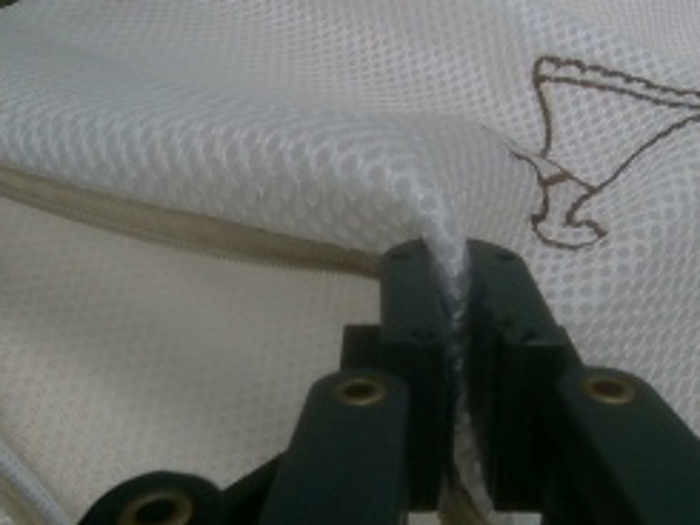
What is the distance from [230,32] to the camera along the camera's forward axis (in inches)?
9.05

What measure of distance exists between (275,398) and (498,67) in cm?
12.7

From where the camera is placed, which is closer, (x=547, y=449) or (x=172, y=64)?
(x=547, y=449)

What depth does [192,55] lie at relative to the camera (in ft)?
0.735

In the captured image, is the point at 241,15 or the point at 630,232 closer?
the point at 630,232

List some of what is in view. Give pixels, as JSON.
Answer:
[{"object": "mesh bag", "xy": [455, 226]}]

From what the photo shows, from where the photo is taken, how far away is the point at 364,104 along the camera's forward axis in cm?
21.1

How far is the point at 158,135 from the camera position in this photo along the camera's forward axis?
120 millimetres

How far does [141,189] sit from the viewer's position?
0.419 ft

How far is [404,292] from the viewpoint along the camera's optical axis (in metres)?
0.087

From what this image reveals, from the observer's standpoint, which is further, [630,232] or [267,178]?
[630,232]

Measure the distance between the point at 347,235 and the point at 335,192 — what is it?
0.012m

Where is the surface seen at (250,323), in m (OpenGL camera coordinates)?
(-0.027, -0.017, -0.172)

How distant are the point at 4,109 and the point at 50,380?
0.222 feet

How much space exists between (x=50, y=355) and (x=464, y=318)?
12.2 cm

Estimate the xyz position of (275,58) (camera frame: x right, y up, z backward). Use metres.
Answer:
(-0.026, 0.073, -0.222)

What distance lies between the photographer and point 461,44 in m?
0.208

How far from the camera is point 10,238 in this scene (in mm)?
176
